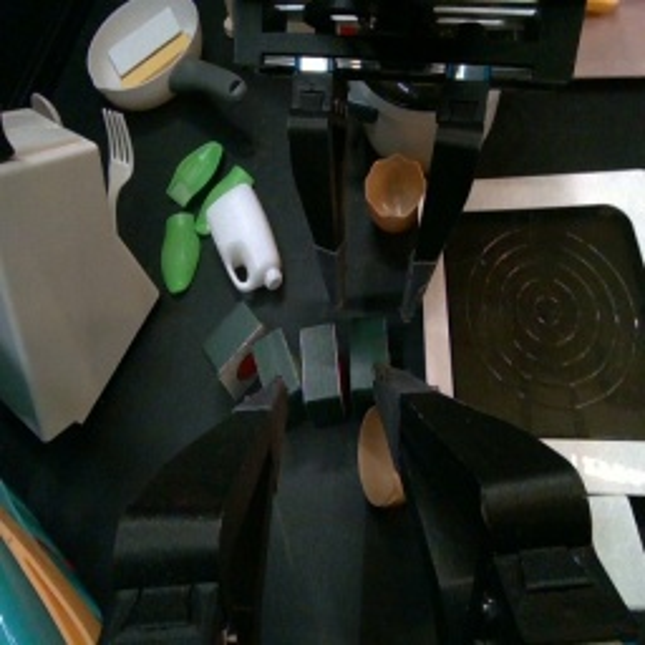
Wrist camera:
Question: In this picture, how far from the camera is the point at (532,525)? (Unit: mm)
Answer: ~72 mm

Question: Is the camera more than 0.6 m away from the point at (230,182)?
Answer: nope

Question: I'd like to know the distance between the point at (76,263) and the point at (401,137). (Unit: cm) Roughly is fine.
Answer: ~22 cm

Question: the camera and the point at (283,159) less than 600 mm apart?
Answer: yep

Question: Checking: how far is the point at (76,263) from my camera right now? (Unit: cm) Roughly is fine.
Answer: ~23 cm

